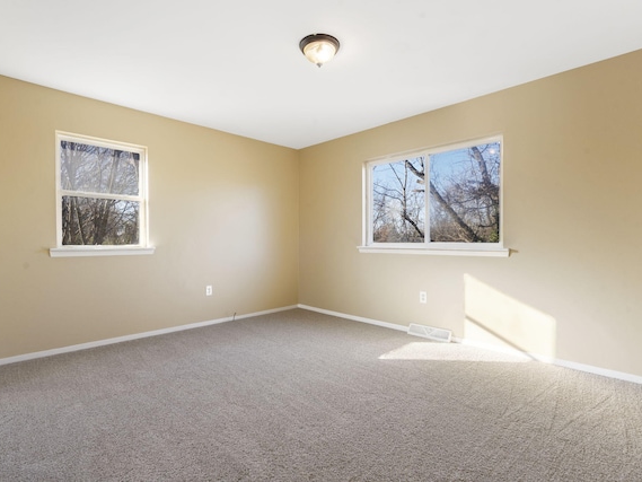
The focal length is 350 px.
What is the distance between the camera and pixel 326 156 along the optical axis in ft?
16.1

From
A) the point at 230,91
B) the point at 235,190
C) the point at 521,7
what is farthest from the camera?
the point at 235,190

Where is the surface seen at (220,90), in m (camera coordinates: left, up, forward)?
(0.93, 1.39, 3.25)

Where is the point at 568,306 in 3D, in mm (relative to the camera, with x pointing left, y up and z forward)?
(-2030, -540, 2975)

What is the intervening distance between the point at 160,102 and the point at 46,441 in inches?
117

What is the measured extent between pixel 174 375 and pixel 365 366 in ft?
4.99

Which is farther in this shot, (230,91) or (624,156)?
(230,91)

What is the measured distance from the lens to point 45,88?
3.10 metres

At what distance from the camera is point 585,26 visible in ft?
7.75

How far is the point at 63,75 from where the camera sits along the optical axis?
289cm

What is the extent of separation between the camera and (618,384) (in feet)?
8.62

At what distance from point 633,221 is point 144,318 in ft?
14.5

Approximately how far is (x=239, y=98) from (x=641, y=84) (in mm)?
3234

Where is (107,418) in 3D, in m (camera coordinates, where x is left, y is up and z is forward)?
(1.27, -1.05, 2.06)

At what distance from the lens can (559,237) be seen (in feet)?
9.90

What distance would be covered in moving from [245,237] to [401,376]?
275 centimetres

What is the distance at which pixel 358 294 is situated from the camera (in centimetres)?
456

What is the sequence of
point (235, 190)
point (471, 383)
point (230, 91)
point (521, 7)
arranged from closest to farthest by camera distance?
1. point (521, 7)
2. point (471, 383)
3. point (230, 91)
4. point (235, 190)

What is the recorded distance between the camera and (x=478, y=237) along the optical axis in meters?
3.59

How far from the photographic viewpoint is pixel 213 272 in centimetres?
433

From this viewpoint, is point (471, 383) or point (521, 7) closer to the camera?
point (521, 7)

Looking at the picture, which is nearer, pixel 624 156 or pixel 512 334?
pixel 624 156

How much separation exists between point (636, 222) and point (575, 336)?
0.98 metres
